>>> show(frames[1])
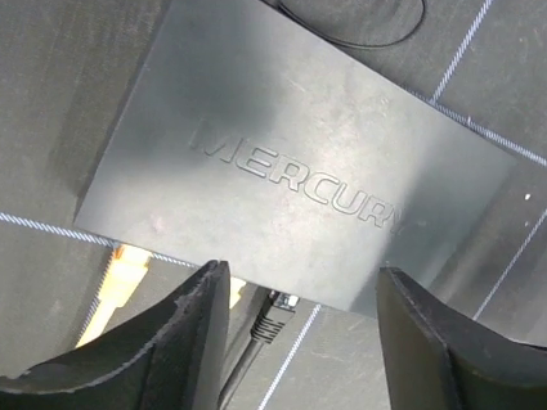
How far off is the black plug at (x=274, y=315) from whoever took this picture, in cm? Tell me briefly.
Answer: Somewhere near 23.6 centimetres.
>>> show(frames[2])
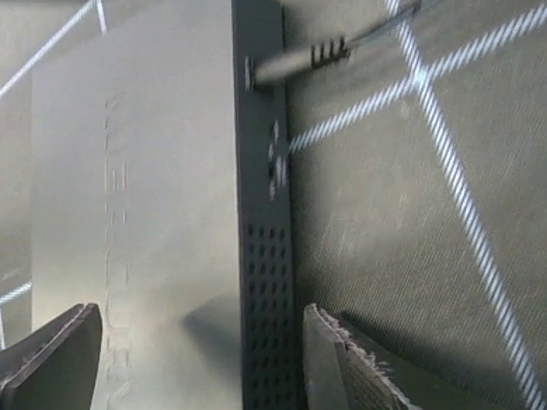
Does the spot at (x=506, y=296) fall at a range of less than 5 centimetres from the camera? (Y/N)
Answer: N
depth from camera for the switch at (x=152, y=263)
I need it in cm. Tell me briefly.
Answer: About 15.9 centimetres from the camera.
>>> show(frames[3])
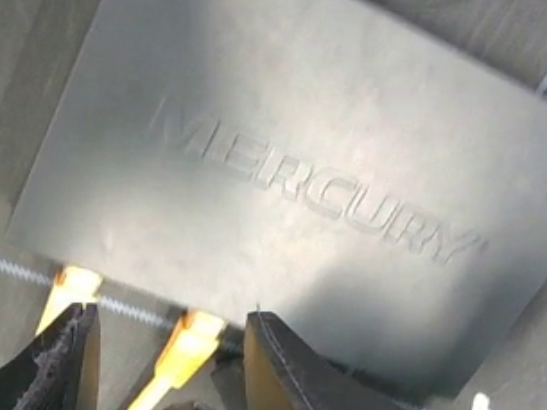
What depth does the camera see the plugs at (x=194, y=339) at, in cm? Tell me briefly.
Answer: Close to 22.3 centimetres.
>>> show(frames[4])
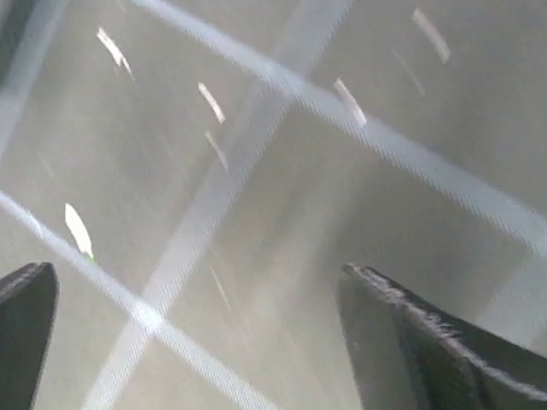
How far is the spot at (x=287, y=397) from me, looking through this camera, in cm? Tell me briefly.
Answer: That's 21.3 centimetres.
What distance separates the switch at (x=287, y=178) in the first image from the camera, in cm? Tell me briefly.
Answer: That's 19.5 centimetres.
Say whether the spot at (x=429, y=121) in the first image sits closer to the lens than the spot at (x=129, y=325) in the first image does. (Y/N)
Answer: N
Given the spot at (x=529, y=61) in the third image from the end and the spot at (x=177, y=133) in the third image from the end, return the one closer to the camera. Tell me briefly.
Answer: The spot at (x=529, y=61) in the third image from the end is closer.
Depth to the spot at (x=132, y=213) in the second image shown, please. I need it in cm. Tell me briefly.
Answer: Its depth is about 16.6 centimetres.
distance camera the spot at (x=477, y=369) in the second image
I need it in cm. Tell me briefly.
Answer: Depth: 12.8 centimetres.
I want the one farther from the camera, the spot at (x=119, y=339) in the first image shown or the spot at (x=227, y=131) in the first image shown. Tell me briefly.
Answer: The spot at (x=227, y=131) in the first image shown is the farther one.
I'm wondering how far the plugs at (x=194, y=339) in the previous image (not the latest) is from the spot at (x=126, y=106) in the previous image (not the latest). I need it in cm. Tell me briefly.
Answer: roughly 8.2 centimetres
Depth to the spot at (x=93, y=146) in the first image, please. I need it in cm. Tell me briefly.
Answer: That's 19.7 centimetres.
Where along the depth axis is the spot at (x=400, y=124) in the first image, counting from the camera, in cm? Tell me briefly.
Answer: 19.7 centimetres or so.
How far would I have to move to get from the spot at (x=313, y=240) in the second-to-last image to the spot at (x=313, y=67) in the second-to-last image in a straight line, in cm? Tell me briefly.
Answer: 5.0 centimetres or so.
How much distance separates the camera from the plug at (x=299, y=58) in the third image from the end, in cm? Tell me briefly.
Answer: Roughly 15.0 centimetres.
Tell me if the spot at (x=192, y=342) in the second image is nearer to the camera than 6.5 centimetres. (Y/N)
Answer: N
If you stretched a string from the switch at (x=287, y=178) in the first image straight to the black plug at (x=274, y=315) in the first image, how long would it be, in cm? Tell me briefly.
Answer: Best guess: 7.4 centimetres.
